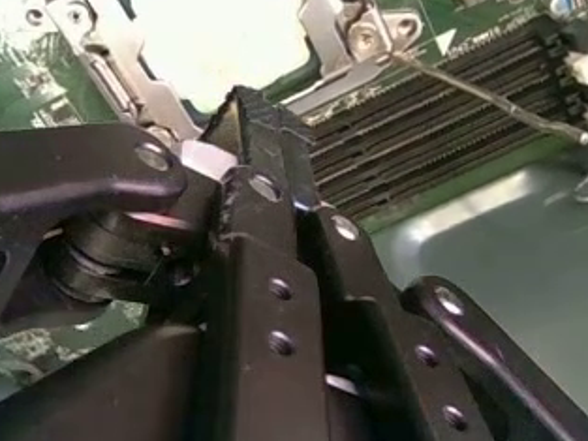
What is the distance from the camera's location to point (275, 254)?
0.331 feet

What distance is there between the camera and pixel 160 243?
10.9 centimetres

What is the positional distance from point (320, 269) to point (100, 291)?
0.03m

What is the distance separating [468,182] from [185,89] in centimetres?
9.9

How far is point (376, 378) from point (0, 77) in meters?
0.17

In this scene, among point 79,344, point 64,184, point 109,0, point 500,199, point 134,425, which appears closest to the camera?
point 134,425

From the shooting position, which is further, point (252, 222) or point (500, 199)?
point (500, 199)

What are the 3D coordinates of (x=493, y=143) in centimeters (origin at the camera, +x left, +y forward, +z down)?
(-6.2, 24.4, -2.5)

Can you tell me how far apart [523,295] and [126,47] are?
13.2 cm

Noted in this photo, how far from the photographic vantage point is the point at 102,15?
0.670 feet

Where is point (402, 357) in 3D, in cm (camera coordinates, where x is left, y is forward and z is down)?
(-1.3, 9.3, 1.6)

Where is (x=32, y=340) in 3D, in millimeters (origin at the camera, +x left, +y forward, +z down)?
(99, 275, 46)

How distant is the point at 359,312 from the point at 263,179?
33 mm

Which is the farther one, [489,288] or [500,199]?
[500,199]

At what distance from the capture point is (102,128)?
108 millimetres

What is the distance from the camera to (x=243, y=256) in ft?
0.31

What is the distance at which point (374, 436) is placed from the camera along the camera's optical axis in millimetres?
89

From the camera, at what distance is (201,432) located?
0.07 metres

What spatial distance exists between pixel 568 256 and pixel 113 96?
13.9 cm

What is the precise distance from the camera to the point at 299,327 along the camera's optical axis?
0.290 feet

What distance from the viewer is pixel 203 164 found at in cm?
12.8

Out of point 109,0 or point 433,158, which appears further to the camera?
point 433,158

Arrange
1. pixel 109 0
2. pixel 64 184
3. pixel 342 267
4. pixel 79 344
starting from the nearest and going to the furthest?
pixel 64 184 → pixel 342 267 → pixel 109 0 → pixel 79 344
